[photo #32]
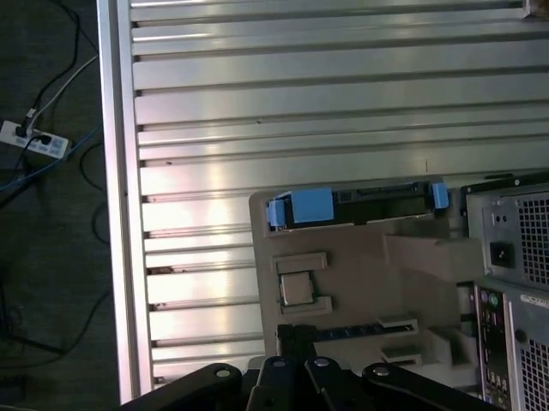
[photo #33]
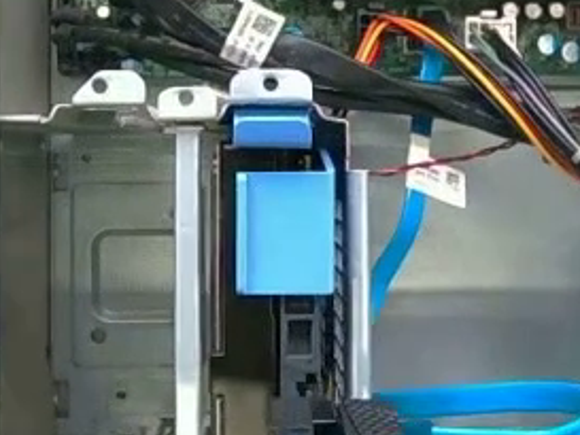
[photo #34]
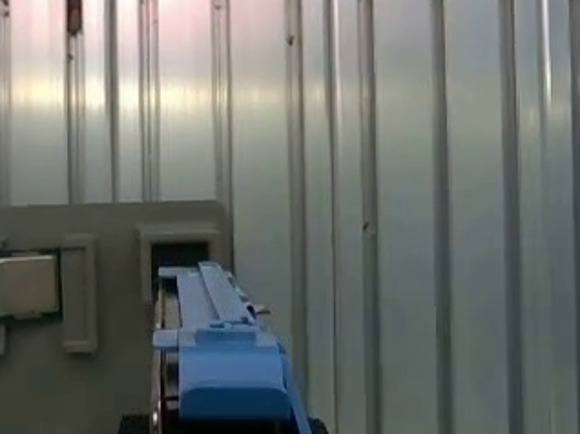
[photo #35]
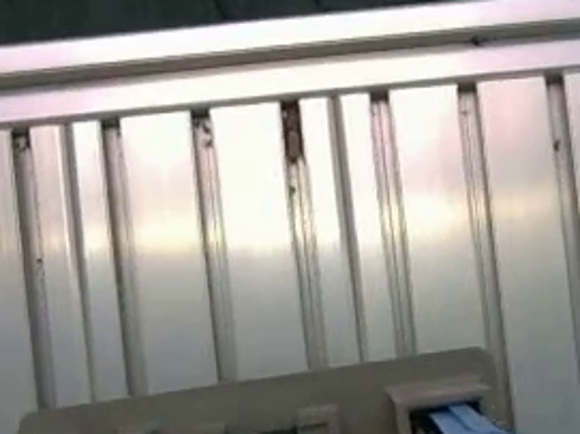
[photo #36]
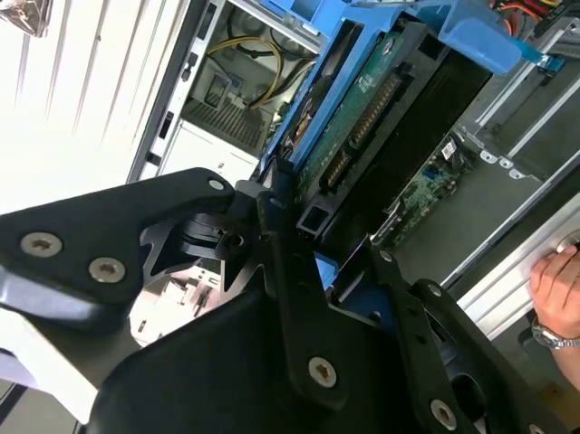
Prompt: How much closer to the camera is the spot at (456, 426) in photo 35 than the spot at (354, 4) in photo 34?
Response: 12.6 cm

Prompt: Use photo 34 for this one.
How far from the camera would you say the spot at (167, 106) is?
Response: ~38.4 cm

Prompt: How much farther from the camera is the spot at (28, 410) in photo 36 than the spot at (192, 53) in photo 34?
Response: 94.1 cm

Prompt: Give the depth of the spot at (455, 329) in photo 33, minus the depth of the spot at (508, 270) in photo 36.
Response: -23.1 cm

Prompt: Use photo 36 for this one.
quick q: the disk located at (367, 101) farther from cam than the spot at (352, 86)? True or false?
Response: False

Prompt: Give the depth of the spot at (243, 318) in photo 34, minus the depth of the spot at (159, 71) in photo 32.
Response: -23.1 cm

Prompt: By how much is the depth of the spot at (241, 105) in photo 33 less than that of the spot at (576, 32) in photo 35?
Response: 20.6 cm

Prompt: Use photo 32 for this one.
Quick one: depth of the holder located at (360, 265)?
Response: ~36.9 cm

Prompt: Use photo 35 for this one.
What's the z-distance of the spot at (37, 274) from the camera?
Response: ~39.1 cm

